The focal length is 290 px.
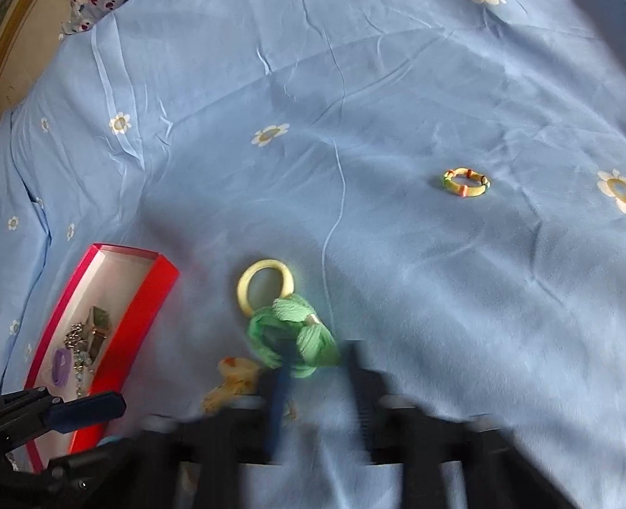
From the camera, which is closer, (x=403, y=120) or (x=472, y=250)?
(x=472, y=250)

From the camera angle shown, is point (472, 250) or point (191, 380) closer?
point (472, 250)

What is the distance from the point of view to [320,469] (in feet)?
0.324

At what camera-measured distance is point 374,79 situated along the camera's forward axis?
26.5cm

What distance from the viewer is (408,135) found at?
210 mm

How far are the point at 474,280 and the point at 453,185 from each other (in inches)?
2.40

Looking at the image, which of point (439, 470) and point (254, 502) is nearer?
point (439, 470)

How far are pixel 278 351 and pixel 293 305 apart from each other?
0.92 inches

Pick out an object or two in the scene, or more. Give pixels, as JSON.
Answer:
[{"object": "small multicoloured ring", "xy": [466, 184]}, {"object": "hair tie", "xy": [297, 336]}]

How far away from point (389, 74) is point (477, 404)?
1.009 feet

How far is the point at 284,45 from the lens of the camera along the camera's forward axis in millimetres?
306

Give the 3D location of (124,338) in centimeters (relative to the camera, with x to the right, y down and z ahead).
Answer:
(-15.1, 6.4, 18.5)

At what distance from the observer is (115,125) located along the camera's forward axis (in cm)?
38.8

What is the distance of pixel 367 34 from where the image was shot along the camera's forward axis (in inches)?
10.40

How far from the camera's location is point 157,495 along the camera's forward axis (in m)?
0.040

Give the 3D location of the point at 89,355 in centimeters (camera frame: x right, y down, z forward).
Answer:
(-21.8, 9.2, 20.0)

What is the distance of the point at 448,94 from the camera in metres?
0.222

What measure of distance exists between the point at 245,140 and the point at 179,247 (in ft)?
0.500
